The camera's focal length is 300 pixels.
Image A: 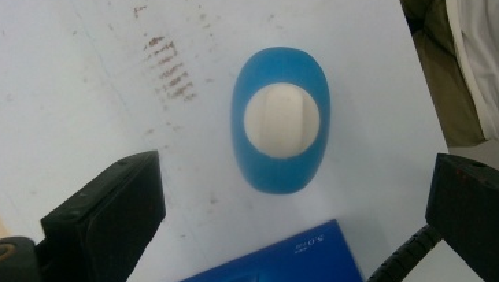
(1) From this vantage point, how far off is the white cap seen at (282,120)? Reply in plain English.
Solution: The white cap seen at (282,120) sits 12.4 centimetres from the camera.
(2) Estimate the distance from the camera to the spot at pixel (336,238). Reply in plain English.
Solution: The image puts the spot at pixel (336,238) at a depth of 30.0 centimetres.
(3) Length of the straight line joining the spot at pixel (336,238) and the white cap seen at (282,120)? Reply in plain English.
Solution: The segment joining the spot at pixel (336,238) and the white cap seen at (282,120) has a length of 22.0 centimetres.
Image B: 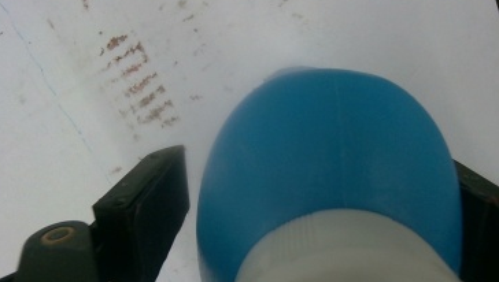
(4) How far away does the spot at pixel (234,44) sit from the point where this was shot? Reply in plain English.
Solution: The camera sees the spot at pixel (234,44) at a depth of 20.9 centimetres.
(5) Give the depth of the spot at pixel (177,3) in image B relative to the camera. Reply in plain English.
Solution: Along the camera's viewing axis, the spot at pixel (177,3) in image B is 20.8 centimetres out.
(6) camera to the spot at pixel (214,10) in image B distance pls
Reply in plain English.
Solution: The distance from the camera to the spot at pixel (214,10) in image B is 20.7 centimetres.
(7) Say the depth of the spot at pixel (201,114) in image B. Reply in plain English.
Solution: The spot at pixel (201,114) in image B lies at roughly 22.0 centimetres from the camera.
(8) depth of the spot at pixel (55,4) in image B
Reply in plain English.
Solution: Along the camera's viewing axis, the spot at pixel (55,4) in image B is 21.7 centimetres out.
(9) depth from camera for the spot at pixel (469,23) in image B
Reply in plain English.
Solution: The estimated depth of the spot at pixel (469,23) in image B from the camera is 19.2 centimetres.
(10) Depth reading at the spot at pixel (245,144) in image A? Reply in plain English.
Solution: The spot at pixel (245,144) in image A appears at a camera distance of 14.2 centimetres.
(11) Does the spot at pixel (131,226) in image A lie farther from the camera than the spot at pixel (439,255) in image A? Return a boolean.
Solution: false
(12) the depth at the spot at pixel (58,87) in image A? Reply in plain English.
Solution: The depth at the spot at pixel (58,87) in image A is 33.1 centimetres.
